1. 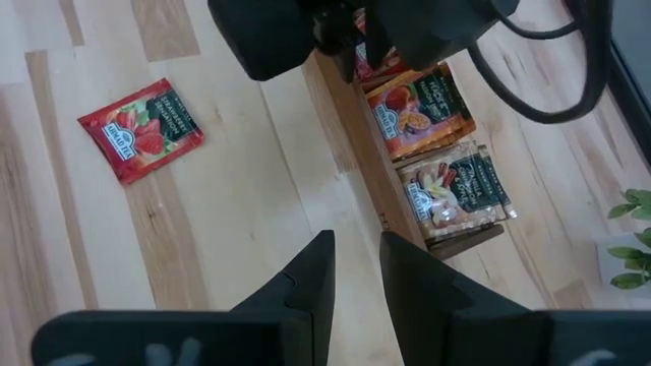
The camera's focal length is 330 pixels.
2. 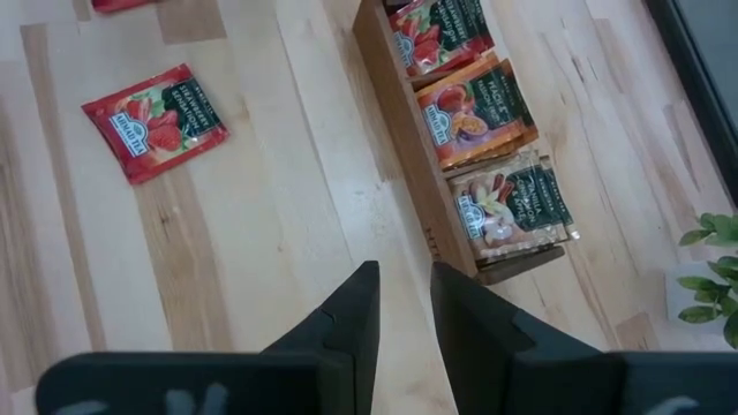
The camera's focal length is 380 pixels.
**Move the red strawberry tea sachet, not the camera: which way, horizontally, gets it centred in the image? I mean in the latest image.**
right

